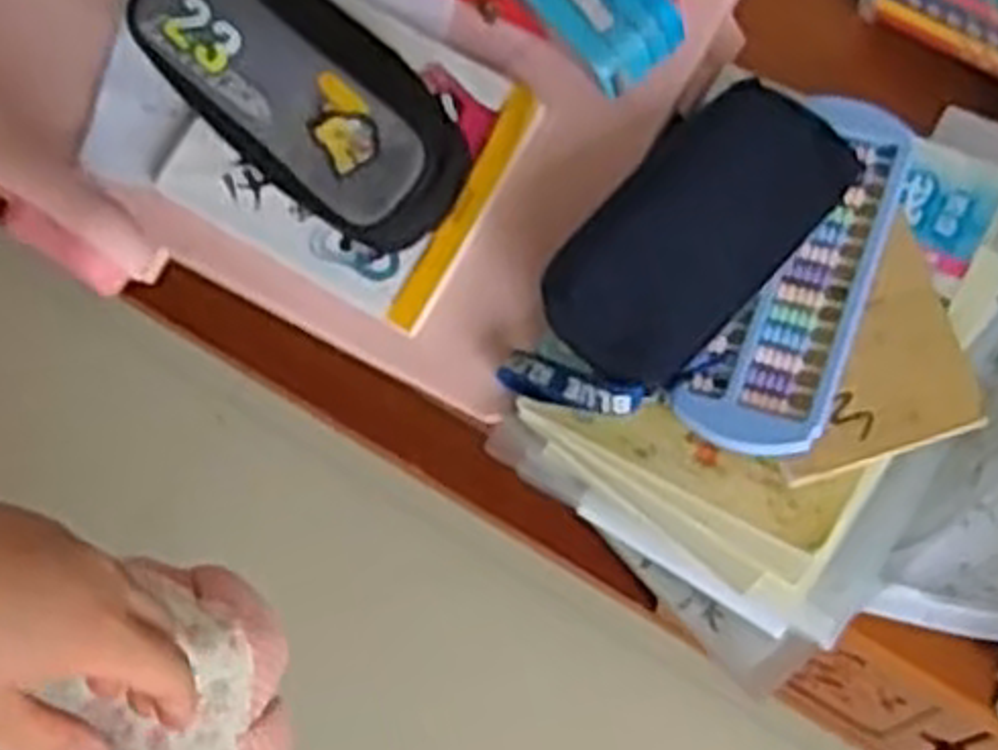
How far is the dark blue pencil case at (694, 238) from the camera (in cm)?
86.0
